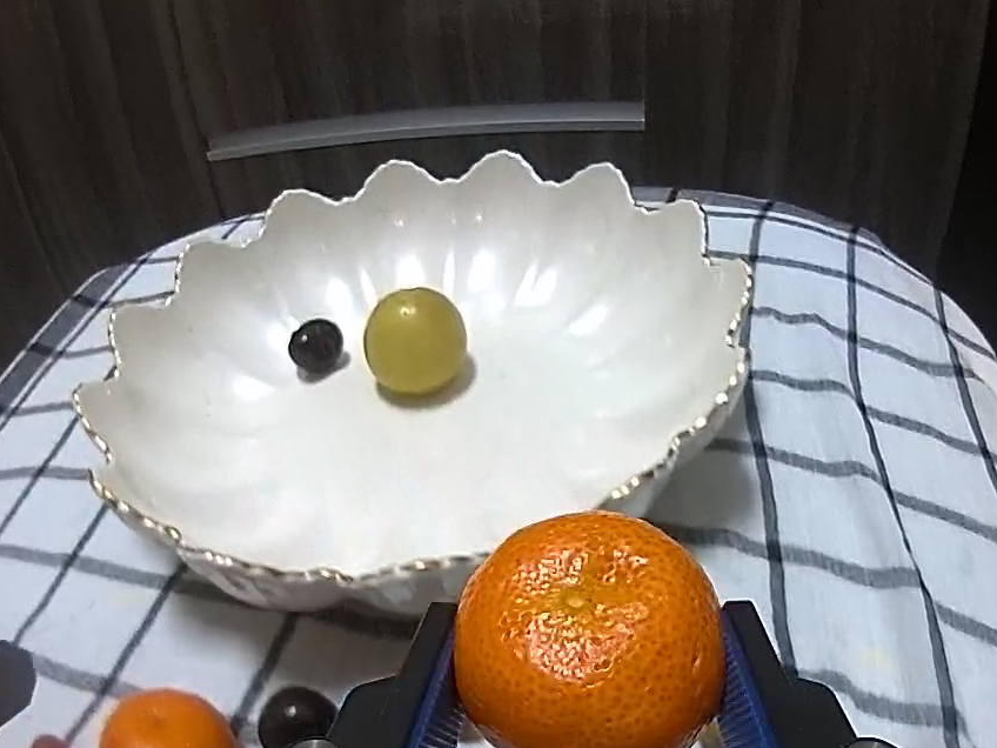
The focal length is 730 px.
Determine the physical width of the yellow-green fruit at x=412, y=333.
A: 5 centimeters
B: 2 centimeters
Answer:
A
